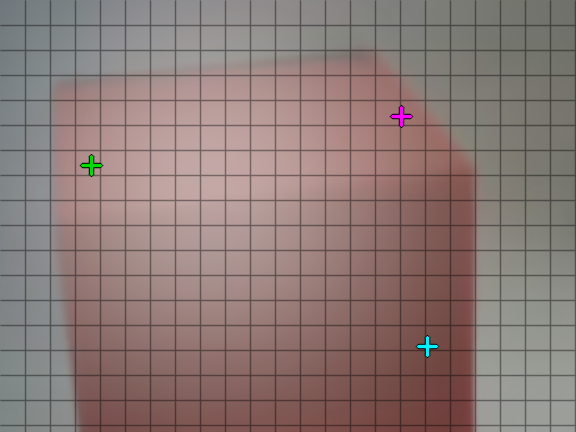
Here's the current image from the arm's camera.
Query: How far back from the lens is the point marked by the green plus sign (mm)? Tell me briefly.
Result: It's roughly 120 mm from the lens.
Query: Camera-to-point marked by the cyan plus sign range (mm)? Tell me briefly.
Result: Maybe 122 mm.
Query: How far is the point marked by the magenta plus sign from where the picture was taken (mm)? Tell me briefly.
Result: It's about 128 mm away.
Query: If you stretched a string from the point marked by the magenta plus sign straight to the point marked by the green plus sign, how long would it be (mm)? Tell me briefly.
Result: About 31 mm.
